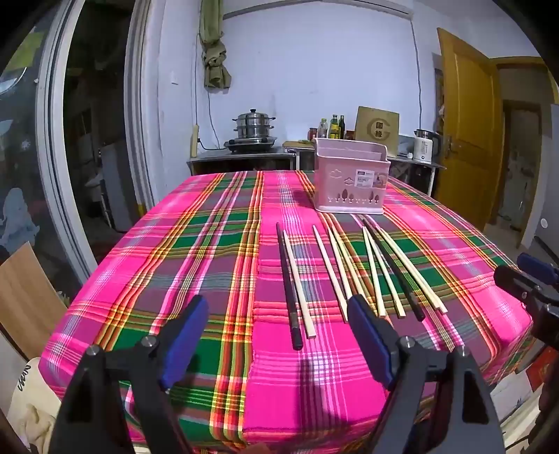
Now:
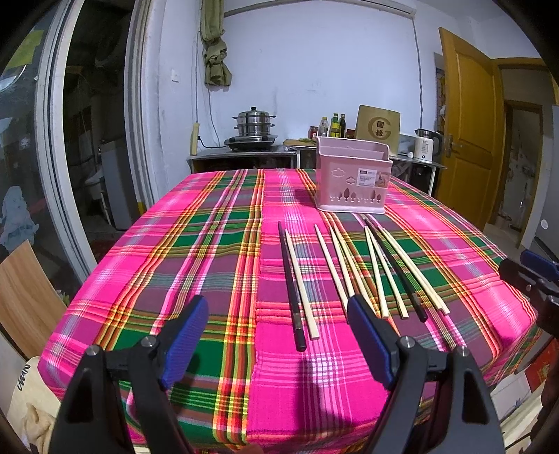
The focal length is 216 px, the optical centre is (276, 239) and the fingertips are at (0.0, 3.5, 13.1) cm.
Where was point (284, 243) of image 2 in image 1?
[282, 243]
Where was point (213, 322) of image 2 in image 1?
[211, 321]
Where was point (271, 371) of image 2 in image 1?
[268, 369]
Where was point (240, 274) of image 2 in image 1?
[239, 274]
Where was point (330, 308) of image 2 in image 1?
[327, 307]
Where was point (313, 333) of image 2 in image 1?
[310, 332]
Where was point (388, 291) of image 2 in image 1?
[385, 290]
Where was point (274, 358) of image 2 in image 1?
[271, 356]
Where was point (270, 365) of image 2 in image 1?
[268, 363]
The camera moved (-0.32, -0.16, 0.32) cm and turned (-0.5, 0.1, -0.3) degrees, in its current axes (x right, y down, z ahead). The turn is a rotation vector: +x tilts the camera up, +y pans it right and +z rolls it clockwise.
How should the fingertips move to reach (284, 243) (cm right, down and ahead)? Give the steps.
Same point in image 1: (282, 243)
Lens distortion: small
Without the rotation = (282, 243) rotated by (0.5, -0.1, 0.3) degrees = (282, 241)
Shift in x = 282 - 284 = -2 px, too small to triangulate
Depth ≈ 30.4 cm
Right of the camera = (x - centre x) · depth / focal length = (284 - 276) · 30.4 / 216 = 1.1 cm
Down from the camera = (y - centre y) · depth / focal length = (243 - 239) · 30.4 / 216 = 0.6 cm
Offset = (right, down, depth) - fingertips = (1.1, 0.6, 30.4) - (0.0, 3.5, 13.1) = (1.1, -2.9, 17.3) cm
Between the fingers? no
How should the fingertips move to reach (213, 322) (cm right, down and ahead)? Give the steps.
Same point in image 1: (211, 321)
Lens distortion: small
Without the rotation = (211, 321) rotated by (0.5, -0.1, 0.3) degrees = (210, 319)
Shift in x = 210 - 213 = -3 px, too small to triangulate
Depth ≈ 18.5 cm
Right of the camera ≈ -5.9 cm
Down from the camera ≈ 7.8 cm
Offset = (right, down, depth) - fingertips = (-5.9, 7.8, 18.5) - (0.0, 3.5, 13.1) = (-5.9, 4.3, 5.4) cm
Between the fingers? no
